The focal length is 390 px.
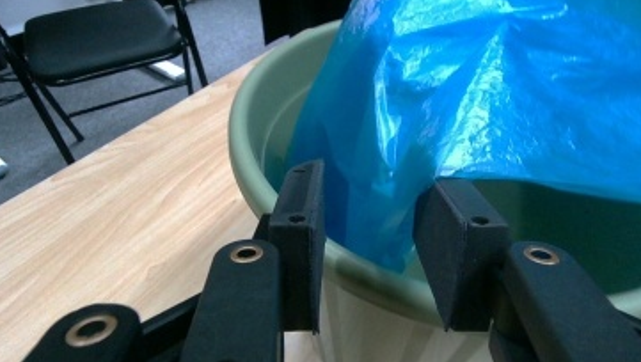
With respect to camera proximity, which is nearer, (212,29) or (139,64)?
(139,64)

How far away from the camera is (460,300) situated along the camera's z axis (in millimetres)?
79

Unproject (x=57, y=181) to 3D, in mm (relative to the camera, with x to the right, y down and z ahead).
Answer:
(-285, 1, 427)

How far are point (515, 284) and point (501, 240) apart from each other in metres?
0.011

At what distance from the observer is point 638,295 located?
0.318 ft

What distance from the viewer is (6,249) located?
366 mm

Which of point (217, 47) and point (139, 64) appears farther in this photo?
point (217, 47)

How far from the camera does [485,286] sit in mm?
77

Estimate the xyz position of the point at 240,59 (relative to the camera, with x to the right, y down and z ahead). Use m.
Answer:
(-0.377, -0.579, 1.848)

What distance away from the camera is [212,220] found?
385 mm

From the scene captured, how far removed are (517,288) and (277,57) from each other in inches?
7.14

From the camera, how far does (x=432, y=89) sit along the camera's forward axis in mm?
117

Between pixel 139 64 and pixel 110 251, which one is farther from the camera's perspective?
pixel 139 64

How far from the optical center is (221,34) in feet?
6.704

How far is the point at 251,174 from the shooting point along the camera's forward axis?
149 millimetres

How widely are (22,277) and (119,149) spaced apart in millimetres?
172

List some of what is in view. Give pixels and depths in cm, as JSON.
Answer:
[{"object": "green basin", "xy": [332, 261], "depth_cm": 10.5}]

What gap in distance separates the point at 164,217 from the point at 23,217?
0.459ft
